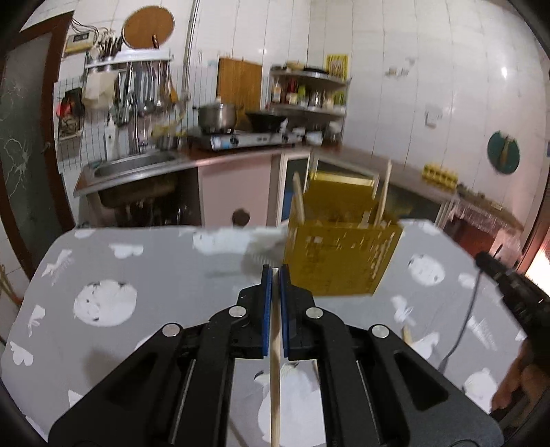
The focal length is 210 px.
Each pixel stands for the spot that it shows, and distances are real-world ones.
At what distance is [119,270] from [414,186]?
4.544 feet

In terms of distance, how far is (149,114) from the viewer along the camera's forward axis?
103.9cm

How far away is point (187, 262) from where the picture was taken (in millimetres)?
334

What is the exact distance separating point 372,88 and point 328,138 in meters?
0.67

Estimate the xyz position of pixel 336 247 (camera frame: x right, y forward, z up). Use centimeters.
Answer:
(7.7, 26.0, -3.5)

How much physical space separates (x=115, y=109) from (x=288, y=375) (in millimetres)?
1472

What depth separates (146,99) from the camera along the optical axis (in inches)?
39.45

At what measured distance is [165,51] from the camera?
0.92 meters

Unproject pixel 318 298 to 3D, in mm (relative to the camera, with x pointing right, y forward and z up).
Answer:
(66, 300, -119)

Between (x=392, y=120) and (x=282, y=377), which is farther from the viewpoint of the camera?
(x=392, y=120)

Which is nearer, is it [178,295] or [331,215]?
[178,295]

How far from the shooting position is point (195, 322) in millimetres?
240

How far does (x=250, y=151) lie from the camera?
116.7cm

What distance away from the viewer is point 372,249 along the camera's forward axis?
26.5 cm

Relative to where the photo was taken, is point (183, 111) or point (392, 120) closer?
point (183, 111)

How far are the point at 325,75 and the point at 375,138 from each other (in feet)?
2.38

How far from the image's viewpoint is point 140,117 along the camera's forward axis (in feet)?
3.31

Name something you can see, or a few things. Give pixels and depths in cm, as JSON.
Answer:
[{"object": "wooden chopstick", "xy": [275, 378], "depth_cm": 9.2}]
